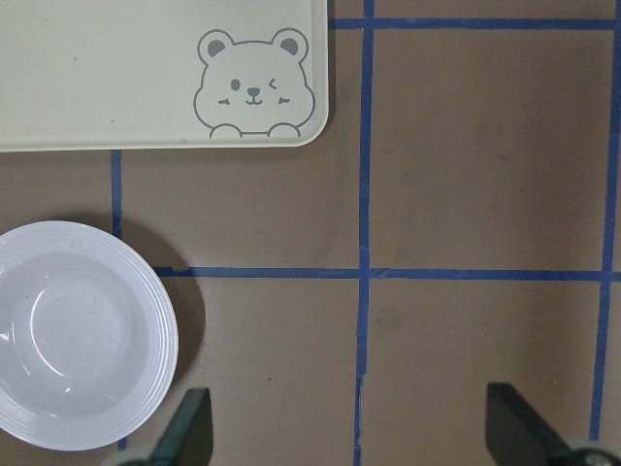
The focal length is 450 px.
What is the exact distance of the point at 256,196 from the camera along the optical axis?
0.44 m

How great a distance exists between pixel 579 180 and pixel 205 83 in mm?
369

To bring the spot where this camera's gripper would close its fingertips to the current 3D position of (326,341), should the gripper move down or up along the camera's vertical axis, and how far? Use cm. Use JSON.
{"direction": "down", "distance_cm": 5.1}

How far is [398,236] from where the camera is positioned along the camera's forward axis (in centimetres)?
44.1

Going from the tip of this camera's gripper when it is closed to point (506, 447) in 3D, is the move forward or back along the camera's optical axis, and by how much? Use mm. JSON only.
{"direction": "back", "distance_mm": 30}

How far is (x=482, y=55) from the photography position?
42.1cm

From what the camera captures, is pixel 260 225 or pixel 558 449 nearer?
pixel 558 449

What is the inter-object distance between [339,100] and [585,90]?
0.759 feet

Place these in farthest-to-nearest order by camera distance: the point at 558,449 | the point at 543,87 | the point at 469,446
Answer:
the point at 469,446 → the point at 543,87 → the point at 558,449

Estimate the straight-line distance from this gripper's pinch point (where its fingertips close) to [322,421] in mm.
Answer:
331

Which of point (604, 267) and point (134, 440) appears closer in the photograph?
point (604, 267)

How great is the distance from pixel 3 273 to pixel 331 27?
388mm

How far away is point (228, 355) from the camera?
1.500 feet

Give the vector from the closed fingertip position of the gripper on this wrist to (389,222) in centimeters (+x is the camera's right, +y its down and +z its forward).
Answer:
(6.3, -6.8, 27.9)

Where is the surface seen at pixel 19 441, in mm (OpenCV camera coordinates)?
(-307, 218, 469)

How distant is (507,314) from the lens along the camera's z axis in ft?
1.46

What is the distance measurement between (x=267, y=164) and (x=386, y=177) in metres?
0.12

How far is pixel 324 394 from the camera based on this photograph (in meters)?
0.46

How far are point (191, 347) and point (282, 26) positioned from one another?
325 millimetres

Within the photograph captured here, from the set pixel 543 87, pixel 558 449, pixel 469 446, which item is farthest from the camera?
pixel 469 446

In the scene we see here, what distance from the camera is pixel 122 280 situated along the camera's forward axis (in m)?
0.43

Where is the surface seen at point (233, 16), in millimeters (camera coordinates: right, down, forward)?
(-74, -203, 422)

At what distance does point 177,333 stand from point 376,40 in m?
0.33

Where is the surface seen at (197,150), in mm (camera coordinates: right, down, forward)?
(-111, -79, 437)

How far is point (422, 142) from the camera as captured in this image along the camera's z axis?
431mm

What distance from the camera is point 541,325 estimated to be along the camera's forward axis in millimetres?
445

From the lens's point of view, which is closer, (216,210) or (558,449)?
(558,449)
